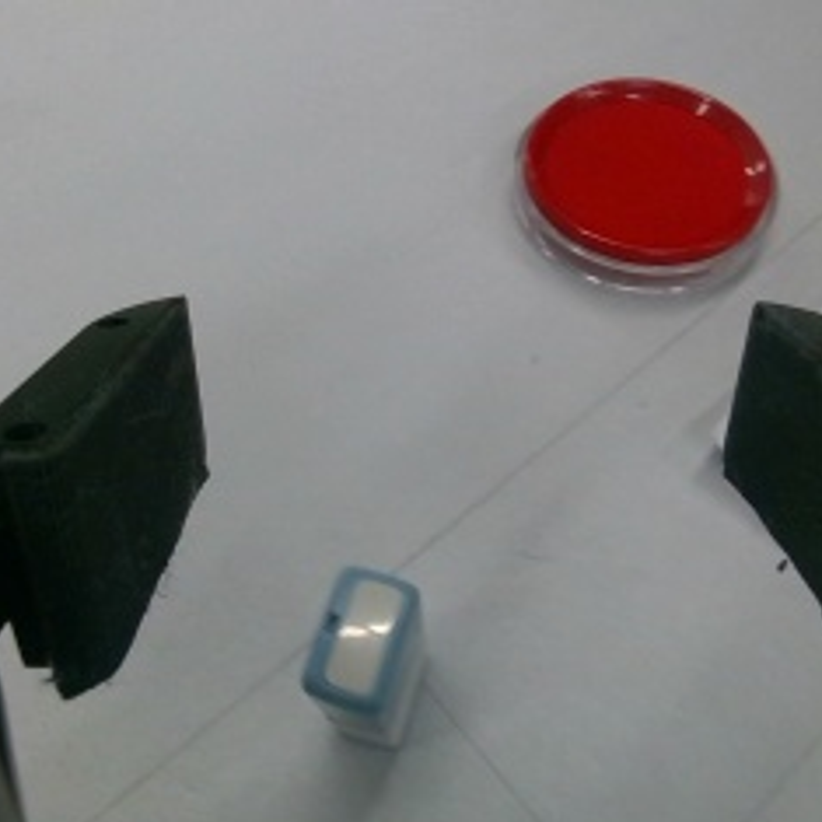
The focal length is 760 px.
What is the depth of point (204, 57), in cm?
28.0
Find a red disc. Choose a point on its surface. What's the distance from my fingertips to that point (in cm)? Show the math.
Where the fingertips would meet: at (450, 387), depth ~ 10.8 cm
Red disc: at (648, 183), depth ~ 23.0 cm
Forward = object depth - fingertip depth = 23.0 - 10.8 = 12.2 cm
Right of the fingertips ~ 6.6 cm
Down from the fingertips ~ -6.7 cm
Straight-line distance = sqrt(forward**2 + right**2 + down**2) = sqrt(12.2**2 + 6.6**2 + (-6.7)**2) = 15.4 cm
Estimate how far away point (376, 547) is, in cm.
19.2
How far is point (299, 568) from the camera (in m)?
0.190
